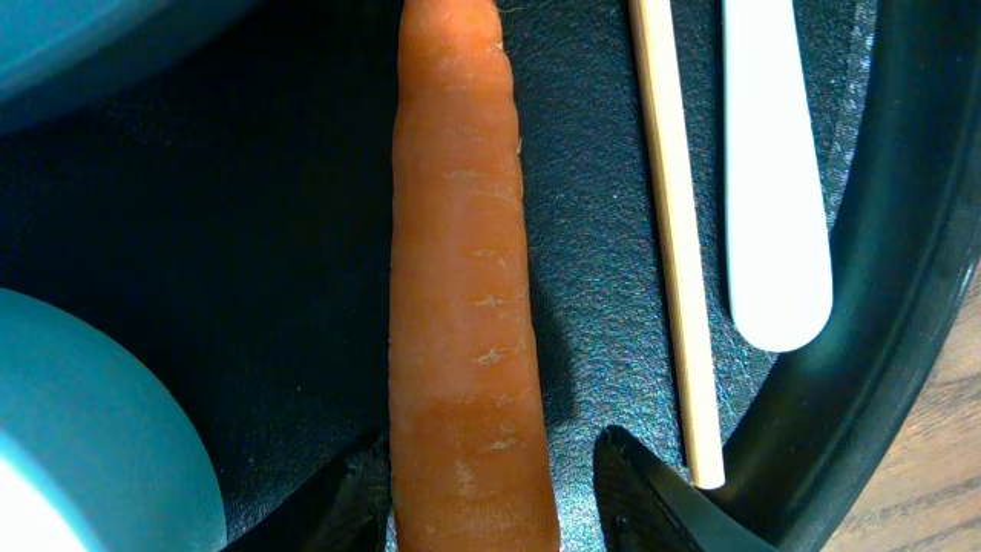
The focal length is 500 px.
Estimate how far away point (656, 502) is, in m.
0.064
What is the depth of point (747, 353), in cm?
11.0
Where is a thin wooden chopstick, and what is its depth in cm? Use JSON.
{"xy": [652, 23], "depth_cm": 9.4}
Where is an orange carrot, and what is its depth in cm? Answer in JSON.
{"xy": [471, 483], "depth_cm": 7.3}
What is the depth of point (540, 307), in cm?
10.3
